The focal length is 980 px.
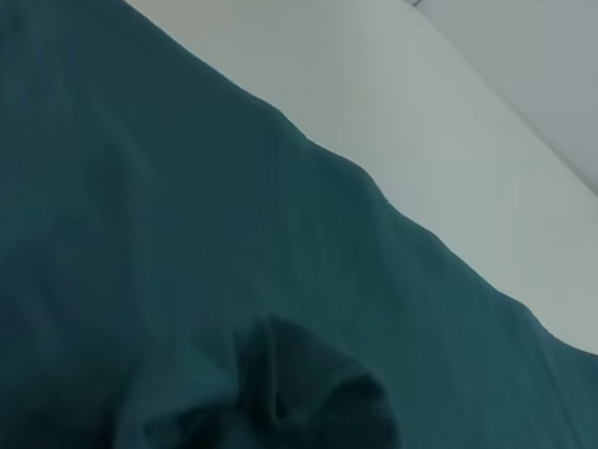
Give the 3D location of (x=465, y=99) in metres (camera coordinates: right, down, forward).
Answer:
(0.147, -0.109, 0.887)

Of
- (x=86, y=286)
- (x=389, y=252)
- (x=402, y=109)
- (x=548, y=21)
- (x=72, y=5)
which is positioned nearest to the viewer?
(x=86, y=286)

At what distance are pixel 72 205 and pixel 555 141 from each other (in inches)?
32.15

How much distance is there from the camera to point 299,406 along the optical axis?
12.29 inches

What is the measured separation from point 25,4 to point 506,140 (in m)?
0.619

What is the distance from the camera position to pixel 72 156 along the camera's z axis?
347mm

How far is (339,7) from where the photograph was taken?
73.9cm

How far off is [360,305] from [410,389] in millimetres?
45

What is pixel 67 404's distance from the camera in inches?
10.63

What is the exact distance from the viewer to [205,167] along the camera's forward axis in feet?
1.374

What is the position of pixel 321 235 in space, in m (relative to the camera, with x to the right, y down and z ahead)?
(0.011, 0.005, 0.470)

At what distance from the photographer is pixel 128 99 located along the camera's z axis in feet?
1.318

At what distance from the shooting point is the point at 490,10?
3.112 ft

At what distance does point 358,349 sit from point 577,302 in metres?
0.409

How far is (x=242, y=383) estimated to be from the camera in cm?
31.2

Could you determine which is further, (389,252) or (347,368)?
(389,252)

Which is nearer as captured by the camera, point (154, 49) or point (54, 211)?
point (54, 211)

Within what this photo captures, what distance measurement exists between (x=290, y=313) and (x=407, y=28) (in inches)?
20.33

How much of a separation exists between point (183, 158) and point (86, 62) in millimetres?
54

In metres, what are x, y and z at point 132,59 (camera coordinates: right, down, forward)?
(-0.070, -0.070, 0.422)

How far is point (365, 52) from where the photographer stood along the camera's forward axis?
72.6 centimetres

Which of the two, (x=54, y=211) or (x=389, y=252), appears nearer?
(x=54, y=211)

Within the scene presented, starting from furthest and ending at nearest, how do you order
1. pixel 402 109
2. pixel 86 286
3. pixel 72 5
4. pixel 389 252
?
pixel 402 109, pixel 389 252, pixel 72 5, pixel 86 286
